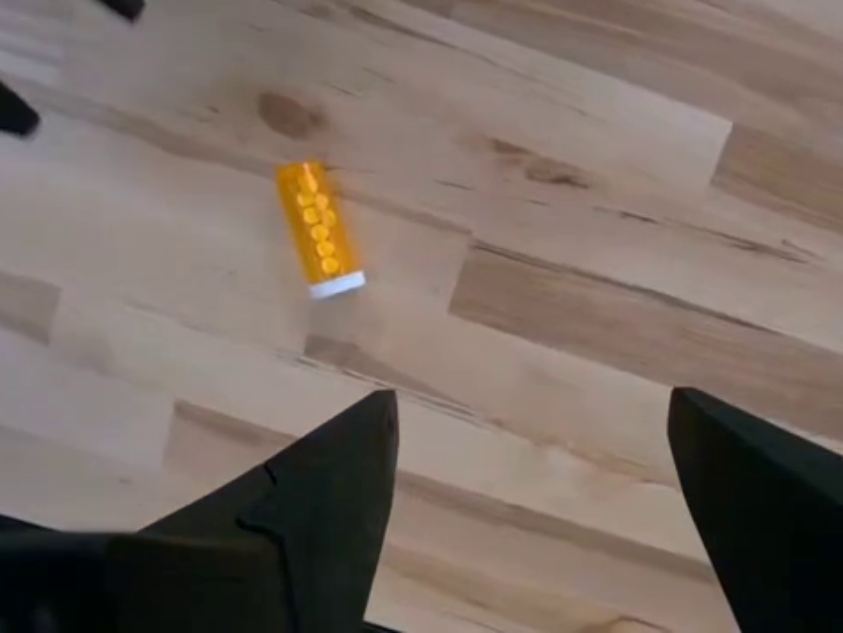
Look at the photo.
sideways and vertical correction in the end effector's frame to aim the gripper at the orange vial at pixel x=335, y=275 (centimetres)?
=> It's 8.1 centimetres to the left and 2.2 centimetres down.
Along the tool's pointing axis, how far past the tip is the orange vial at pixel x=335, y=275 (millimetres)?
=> About 163 millimetres, forward only.
